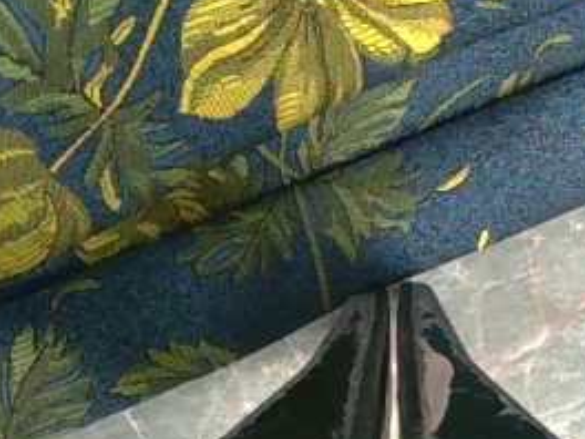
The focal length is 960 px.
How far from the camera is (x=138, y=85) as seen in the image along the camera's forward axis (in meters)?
0.117

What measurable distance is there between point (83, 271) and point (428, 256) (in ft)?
0.164

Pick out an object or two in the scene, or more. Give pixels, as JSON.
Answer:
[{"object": "navy tie", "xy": [111, 100]}]

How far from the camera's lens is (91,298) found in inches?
5.20

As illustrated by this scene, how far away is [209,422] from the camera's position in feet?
0.510

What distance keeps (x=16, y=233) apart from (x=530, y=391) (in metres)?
0.092

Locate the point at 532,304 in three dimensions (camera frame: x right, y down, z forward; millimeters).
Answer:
(41, 14, 161)

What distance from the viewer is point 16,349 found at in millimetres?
132

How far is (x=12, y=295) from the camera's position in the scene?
0.424ft

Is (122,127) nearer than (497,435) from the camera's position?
No

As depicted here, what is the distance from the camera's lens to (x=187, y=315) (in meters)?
0.136

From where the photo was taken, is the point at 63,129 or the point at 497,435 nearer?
the point at 497,435

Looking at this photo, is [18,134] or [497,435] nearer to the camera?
[497,435]

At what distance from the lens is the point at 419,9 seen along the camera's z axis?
0.409 feet

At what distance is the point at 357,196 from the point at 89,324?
0.041m

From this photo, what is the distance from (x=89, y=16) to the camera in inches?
4.45

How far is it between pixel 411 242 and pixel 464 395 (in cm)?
4.7

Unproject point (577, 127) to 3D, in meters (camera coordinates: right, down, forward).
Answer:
(0.044, -0.014, 0.144)
